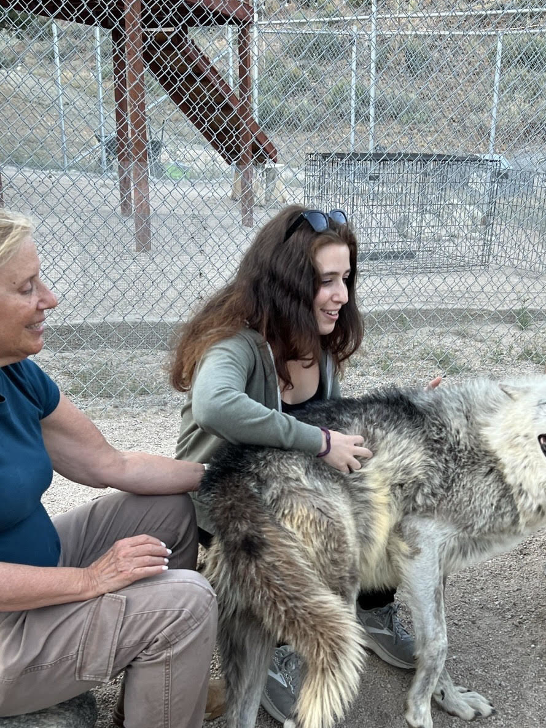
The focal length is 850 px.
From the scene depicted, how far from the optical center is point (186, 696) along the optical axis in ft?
6.92

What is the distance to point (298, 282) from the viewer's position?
2.91 m

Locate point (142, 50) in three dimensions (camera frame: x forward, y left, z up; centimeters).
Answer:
(697, 102, 244)

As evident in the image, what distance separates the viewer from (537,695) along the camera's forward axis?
9.85ft

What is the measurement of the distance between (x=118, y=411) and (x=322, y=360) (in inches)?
120

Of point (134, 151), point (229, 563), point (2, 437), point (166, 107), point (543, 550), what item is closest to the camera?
point (2, 437)

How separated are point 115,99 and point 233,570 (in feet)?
23.0

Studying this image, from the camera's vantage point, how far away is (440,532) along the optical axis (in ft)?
9.09

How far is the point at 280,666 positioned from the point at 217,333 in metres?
1.25

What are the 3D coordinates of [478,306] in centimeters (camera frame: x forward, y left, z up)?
(808, -195, 54)

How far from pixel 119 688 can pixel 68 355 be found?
4168mm

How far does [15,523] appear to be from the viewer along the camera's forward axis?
83.5 inches

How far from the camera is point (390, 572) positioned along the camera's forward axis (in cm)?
284

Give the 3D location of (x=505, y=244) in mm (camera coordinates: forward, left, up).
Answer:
(9325, -2522, 1276)

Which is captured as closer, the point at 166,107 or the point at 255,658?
the point at 255,658

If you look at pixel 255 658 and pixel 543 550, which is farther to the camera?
pixel 543 550

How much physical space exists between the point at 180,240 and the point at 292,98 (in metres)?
9.21

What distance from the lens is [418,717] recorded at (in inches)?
107

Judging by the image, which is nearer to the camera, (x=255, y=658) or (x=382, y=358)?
(x=255, y=658)

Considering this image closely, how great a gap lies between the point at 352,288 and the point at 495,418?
718 millimetres

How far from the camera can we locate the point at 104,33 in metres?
13.3

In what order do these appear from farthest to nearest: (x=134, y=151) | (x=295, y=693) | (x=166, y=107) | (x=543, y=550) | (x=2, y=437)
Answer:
(x=166, y=107) → (x=134, y=151) → (x=543, y=550) → (x=295, y=693) → (x=2, y=437)

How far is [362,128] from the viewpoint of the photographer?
14.2 m
